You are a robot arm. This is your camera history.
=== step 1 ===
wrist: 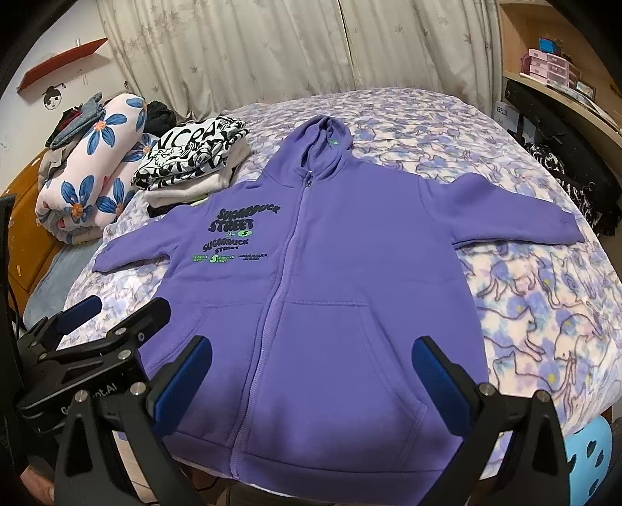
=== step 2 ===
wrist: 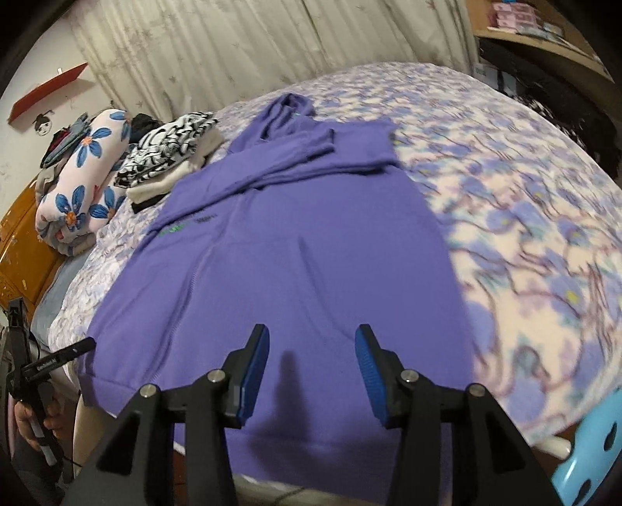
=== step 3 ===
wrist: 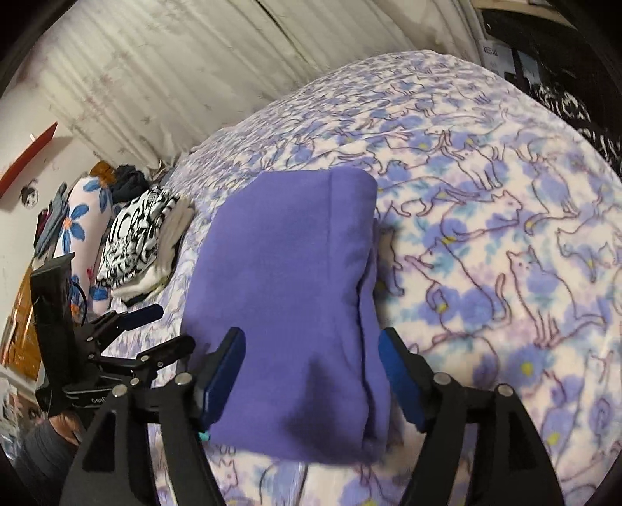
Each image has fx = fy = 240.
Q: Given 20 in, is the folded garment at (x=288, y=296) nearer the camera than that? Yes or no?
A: Yes.
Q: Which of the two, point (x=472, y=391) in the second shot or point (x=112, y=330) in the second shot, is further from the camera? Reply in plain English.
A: Between point (x=472, y=391) in the second shot and point (x=112, y=330) in the second shot, the more distant from the lens is point (x=112, y=330) in the second shot.
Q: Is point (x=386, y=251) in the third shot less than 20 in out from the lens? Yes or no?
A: Yes.
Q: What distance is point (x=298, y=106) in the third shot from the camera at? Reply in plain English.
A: The distance between the lens and point (x=298, y=106) in the third shot is 27.1 in.
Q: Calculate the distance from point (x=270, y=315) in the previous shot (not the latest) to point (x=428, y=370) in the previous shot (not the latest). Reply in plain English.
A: From point (x=270, y=315) in the previous shot (not the latest) to point (x=428, y=370) in the previous shot (not the latest) it is 4.7 in.
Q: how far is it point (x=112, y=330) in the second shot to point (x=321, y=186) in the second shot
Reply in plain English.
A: Point (x=112, y=330) in the second shot and point (x=321, y=186) in the second shot are 14.0 in apart.
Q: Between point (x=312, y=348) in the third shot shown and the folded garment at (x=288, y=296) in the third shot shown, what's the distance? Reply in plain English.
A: Point (x=312, y=348) in the third shot shown and the folded garment at (x=288, y=296) in the third shot shown sit about 2.0 in from each other.
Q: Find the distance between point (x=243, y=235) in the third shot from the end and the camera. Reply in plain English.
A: Point (x=243, y=235) in the third shot from the end is at a depth of 16.4 in.
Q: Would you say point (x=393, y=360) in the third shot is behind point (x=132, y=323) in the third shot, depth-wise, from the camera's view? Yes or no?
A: No.
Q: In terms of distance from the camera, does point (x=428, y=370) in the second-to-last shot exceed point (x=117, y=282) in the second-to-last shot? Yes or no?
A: No.
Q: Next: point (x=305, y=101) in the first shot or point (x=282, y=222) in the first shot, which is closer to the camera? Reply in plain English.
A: Of point (x=305, y=101) in the first shot and point (x=282, y=222) in the first shot, the shallower in depth is point (x=282, y=222) in the first shot.
